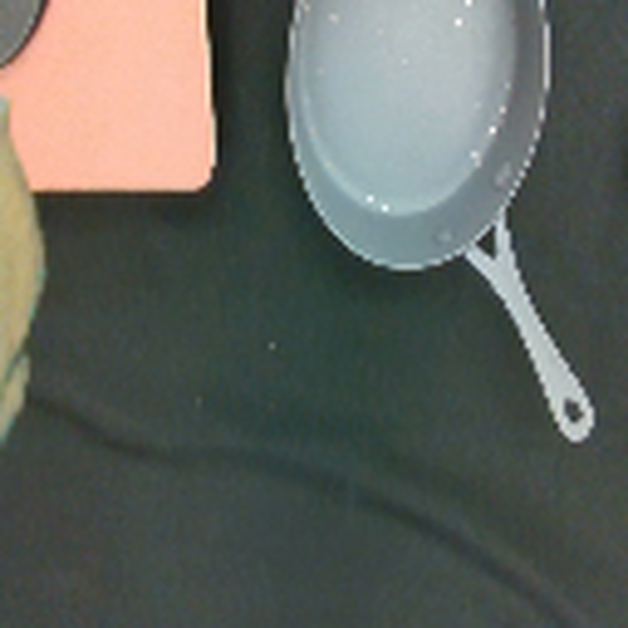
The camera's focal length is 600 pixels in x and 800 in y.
In camera coordinates, the pink board at 105,95 has a depth of 26 centimetres.
The pink board at 105,95 and the pan at 414,125 are 15 centimetres apart.
Measured from the camera, the closer of the surface at 242,22 and the surface at 36,355 is the surface at 242,22.
Of the pan at 414,125 and the surface at 105,134, the camera is closer to the surface at 105,134.
From the camera, the surface at 542,522 is more distant than the surface at 434,272 by 6 centimetres.
Relative to the camera, the surface at 453,282 sits at a depth of 34 centimetres.
The surface at 517,478 lies at roughly 38 centimetres from the camera.
